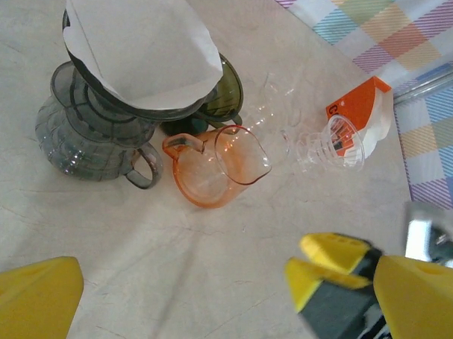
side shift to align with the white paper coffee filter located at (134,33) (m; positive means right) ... -0.062
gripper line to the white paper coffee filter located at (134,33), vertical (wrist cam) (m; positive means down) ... -0.064
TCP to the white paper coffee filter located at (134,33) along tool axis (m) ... 0.150
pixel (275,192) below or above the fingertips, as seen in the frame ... above
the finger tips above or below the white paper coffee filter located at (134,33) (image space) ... below
